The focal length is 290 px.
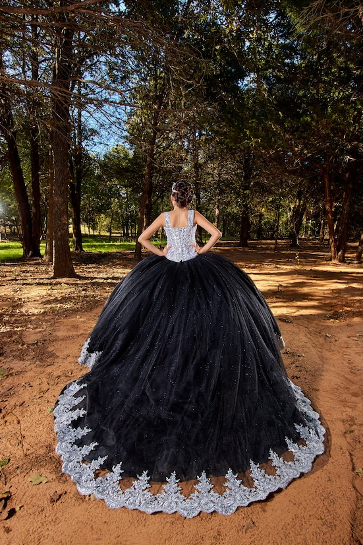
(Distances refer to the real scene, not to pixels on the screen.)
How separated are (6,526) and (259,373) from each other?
2.32 metres

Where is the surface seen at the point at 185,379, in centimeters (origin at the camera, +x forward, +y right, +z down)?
(262, 4, 98)

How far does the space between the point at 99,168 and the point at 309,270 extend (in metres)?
12.7

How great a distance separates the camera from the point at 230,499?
226 centimetres

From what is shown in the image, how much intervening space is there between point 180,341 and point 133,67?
7571 mm

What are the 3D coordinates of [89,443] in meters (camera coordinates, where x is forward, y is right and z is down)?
(2.69, -0.86, 1.59)

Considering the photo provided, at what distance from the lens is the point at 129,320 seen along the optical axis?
10.0ft

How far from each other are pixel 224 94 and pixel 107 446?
12.2 m

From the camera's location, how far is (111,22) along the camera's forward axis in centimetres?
539

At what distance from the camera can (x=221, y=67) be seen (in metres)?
10.9

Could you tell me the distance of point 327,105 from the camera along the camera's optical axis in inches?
461

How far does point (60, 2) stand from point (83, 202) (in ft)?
88.2

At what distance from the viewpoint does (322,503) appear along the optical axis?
2277 millimetres

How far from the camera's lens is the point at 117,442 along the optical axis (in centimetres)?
260

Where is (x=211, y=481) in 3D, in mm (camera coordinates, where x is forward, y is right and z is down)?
(2398, 247, 1743)

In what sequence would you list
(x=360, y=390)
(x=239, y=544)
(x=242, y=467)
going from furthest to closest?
(x=360, y=390) > (x=242, y=467) > (x=239, y=544)

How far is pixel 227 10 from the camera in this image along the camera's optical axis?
264 inches

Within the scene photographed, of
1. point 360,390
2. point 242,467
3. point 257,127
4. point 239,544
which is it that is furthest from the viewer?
point 257,127

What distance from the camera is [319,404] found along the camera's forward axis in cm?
354

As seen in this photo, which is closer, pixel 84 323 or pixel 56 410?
pixel 56 410

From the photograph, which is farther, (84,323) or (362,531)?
(84,323)

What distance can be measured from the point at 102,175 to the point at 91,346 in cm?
1520

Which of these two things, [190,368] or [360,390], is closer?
[190,368]
